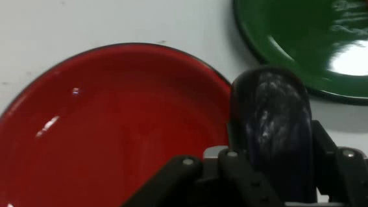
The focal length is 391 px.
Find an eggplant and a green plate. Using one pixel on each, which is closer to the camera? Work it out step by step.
Eggplant: at (272, 120), depth ≈ 15.5 cm
Green plate: at (292, 13), depth ≈ 38.1 cm
Comparison: 15.5 < 38.1
Closer to the camera: eggplant
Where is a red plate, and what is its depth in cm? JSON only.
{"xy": [98, 130], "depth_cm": 35.4}
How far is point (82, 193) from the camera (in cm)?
33.2
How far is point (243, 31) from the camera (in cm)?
35.8
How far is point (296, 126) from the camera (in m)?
0.155
